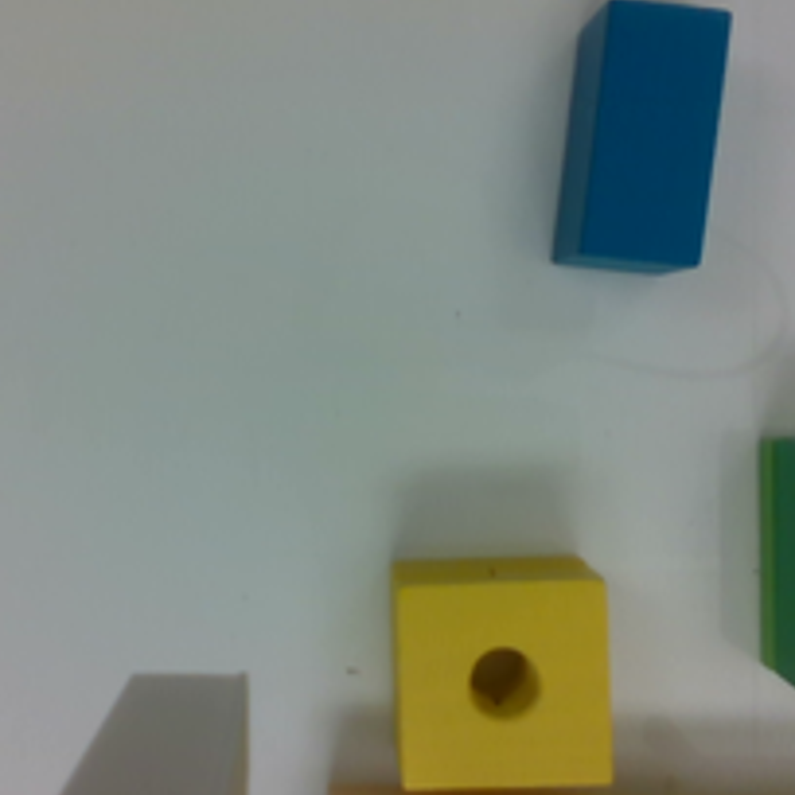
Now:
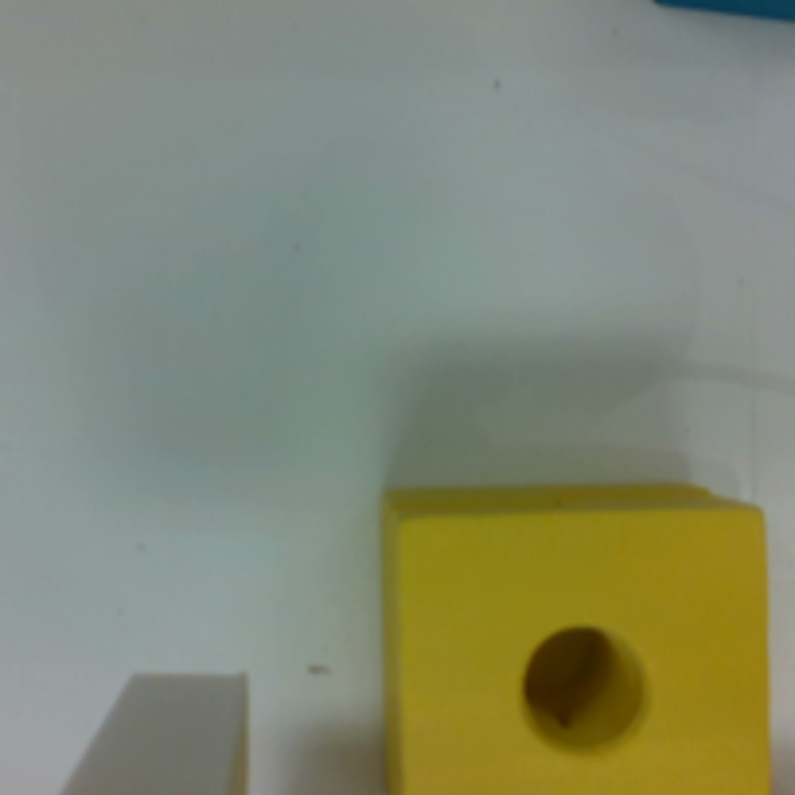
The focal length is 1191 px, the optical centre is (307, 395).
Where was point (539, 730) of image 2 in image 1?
[479, 707]
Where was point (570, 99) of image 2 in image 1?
[500, 322]
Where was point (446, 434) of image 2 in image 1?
[428, 526]
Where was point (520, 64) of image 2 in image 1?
[469, 301]
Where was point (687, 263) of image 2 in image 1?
[574, 420]
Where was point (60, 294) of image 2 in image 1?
[191, 445]
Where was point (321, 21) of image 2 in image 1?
[347, 278]
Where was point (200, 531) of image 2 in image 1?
[278, 588]
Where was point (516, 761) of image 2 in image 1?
[466, 725]
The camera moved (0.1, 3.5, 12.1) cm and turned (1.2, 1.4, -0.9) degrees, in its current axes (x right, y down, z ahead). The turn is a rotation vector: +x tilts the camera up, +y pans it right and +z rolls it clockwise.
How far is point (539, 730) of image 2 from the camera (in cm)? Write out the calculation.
In image 1: (479, 707)
Lens distortion: small
Without the rotation = (479, 707) rotated by (-1.2, -1.4, 0.9) degrees = (445, 735)
Disparity in x = 445 − 539 = -94 px
Pixels from centre = 445 − 307 = 138 px
Depth = (focal length × move right − pixels from centre × move ahead) ÷ disparity = (1191 × 0.1 − 138 × 12.1) ÷ (-94) = (119.1 − 1669.8) ÷ (-94) = -1550.7 ÷ (-94) = 16.5 cm
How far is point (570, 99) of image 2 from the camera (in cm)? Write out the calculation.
In image 1: (500, 322)
Lens distortion: small
Without the rotation = (500, 322) rotated by (-1.2, -1.4, 0.9) degrees = (471, 350)
Disparity in y = 350 − 99 = 251 px
Pixels from centre = 350 − 395 = -45 px
Depth = (focal length × move down − pixels from centre × move ahead) ÷ disparity = (1191 × 3.5 − (-45) × 12.1) ÷ 251 = (4168.5 − (-544.5)) ÷ 251 = 4713 ÷ 251 = 18.8 cm
